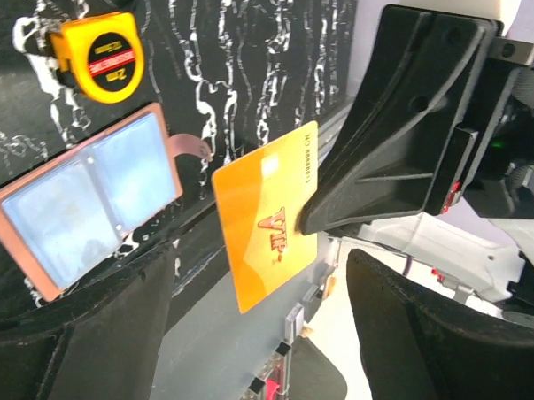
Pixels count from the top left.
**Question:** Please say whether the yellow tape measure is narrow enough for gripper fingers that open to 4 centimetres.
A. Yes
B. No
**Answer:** B. No

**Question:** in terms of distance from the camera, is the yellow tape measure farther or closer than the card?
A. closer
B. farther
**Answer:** B. farther

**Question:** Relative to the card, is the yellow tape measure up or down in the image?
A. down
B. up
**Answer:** B. up

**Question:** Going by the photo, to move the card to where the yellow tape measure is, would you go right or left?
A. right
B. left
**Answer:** B. left

